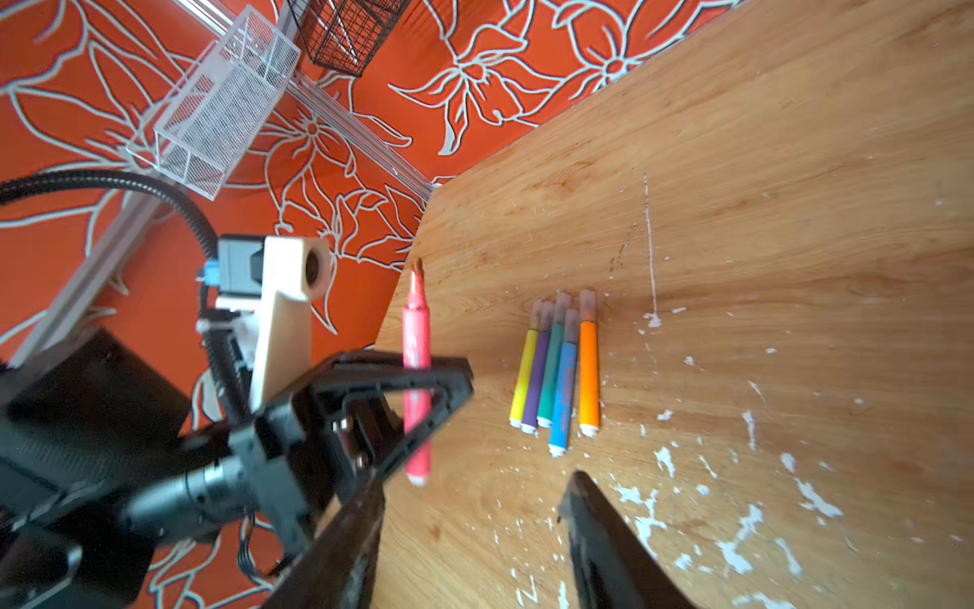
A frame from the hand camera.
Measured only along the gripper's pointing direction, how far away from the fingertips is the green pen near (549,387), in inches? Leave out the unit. 7.9
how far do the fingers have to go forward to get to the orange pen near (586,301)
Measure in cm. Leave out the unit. 25.0
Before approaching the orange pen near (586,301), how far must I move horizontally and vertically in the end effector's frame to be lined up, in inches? right 4.7, down 3.0
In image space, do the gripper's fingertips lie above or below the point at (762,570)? above
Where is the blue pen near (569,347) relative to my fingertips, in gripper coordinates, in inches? right 3.9, down 4.4, forward 8.7
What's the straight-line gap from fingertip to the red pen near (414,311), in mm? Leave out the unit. 101
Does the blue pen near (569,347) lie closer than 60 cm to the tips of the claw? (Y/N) Y
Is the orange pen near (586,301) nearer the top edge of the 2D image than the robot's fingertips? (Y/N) Y
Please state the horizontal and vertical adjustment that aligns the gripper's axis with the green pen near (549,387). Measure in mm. right 76, down 141
